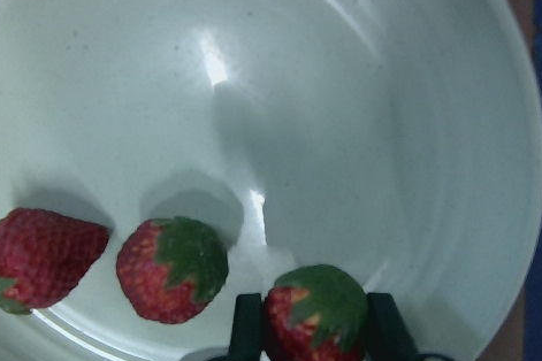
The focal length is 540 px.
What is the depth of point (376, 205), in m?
0.158
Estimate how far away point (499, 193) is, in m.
0.141
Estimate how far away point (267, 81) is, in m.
0.145
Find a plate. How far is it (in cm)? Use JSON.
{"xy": [312, 90], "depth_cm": 14.4}
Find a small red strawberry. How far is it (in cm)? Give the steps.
Location: (36, 253)
Endpoints: (11, 211), (70, 291)
Span in the image = √((70 - 11)² + (291 - 211)²) = 99 px
Actual span ≈ 3.0 cm
Depth = focal length × actual span / span in the image = 540 × 3.0 / 99 = 16.4 cm
